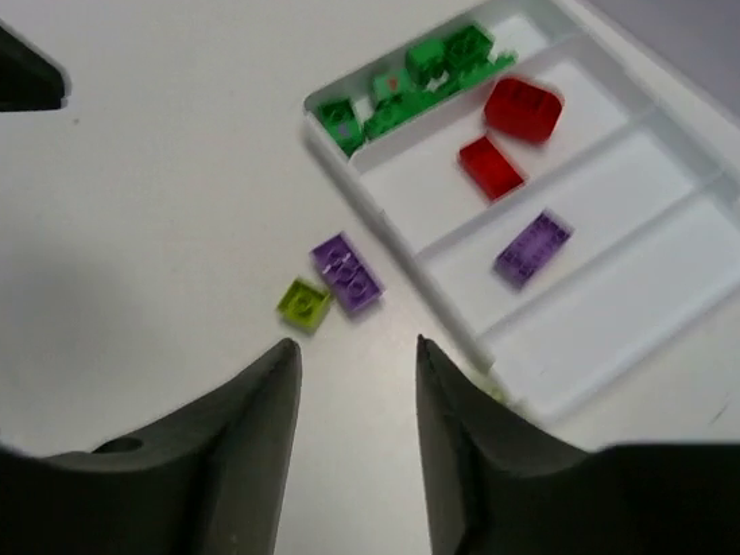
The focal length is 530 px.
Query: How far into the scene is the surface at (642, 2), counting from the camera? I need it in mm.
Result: 501
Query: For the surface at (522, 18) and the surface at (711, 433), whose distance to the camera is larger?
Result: surface at (522, 18)
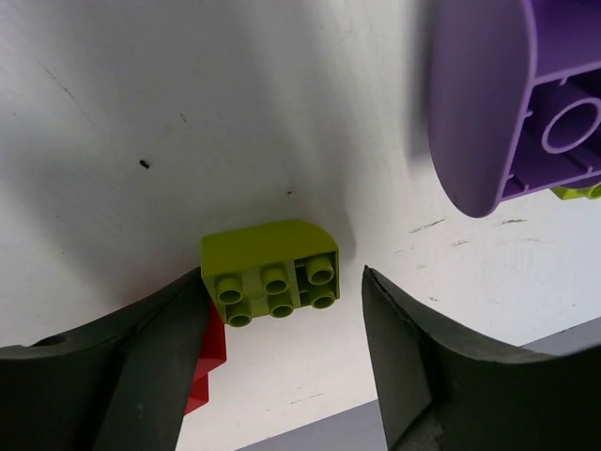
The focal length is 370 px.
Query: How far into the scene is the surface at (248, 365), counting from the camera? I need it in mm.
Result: 215
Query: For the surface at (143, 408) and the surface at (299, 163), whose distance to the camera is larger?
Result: surface at (299, 163)
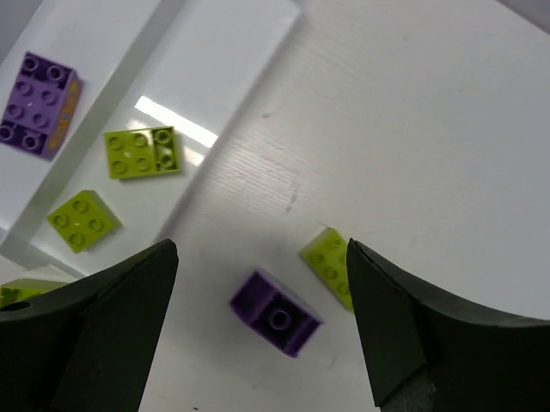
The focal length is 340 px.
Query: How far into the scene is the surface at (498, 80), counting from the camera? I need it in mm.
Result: 280
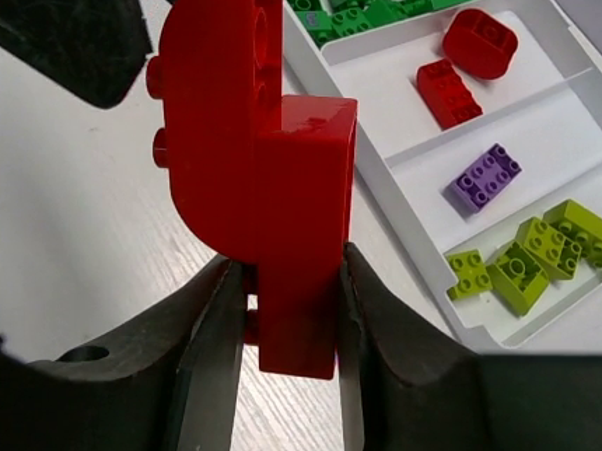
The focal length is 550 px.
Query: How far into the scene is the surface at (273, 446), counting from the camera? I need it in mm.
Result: 345
